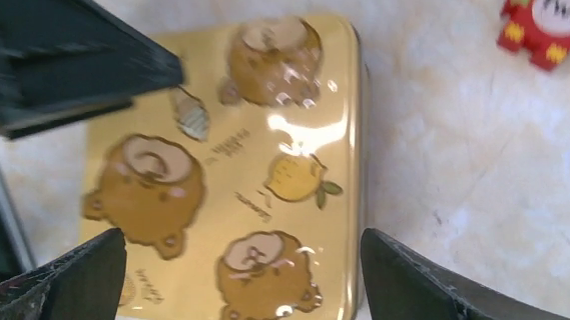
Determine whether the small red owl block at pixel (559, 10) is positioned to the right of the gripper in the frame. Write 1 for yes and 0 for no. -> 1
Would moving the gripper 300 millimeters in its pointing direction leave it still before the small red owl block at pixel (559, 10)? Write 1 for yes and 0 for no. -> 0
